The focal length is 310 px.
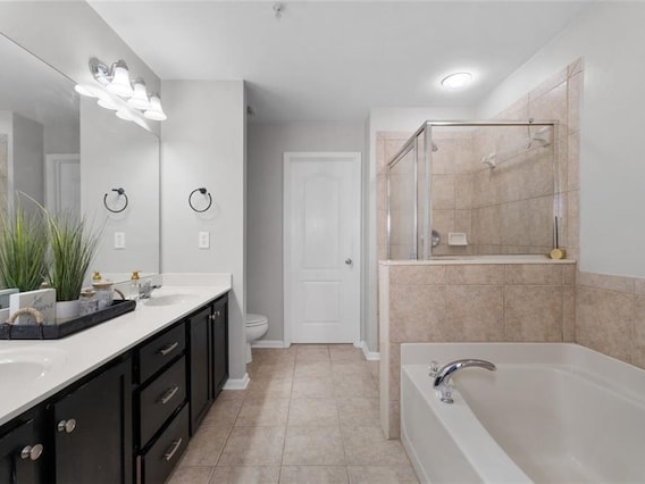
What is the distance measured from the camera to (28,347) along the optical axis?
101cm

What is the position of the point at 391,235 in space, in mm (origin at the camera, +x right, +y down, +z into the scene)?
(642, -59, 2948)

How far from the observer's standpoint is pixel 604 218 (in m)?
1.64

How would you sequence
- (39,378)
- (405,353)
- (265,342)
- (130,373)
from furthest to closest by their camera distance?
(265,342)
(405,353)
(130,373)
(39,378)

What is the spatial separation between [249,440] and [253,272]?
71.1 inches

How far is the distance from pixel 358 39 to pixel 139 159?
1.68 meters

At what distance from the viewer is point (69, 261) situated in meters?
1.35

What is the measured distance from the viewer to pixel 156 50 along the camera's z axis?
2.02m

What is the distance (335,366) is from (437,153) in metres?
2.07

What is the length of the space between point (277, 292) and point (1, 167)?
2.52 meters

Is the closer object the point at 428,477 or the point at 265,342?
the point at 428,477

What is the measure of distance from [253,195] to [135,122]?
1.43 m

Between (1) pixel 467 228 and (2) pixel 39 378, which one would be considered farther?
(1) pixel 467 228

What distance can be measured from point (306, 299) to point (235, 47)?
245cm

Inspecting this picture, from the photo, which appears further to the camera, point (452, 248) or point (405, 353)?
point (452, 248)

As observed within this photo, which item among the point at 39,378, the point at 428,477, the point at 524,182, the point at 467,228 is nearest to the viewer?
the point at 39,378

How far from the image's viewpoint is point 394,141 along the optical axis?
10.0 ft

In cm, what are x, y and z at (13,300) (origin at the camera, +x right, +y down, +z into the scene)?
(-118, 22, 112)

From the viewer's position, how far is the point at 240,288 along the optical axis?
240cm

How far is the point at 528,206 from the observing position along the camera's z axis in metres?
2.15

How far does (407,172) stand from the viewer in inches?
97.0

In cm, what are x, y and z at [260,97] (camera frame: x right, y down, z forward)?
(-56, -129, 272)

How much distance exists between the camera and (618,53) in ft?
5.08
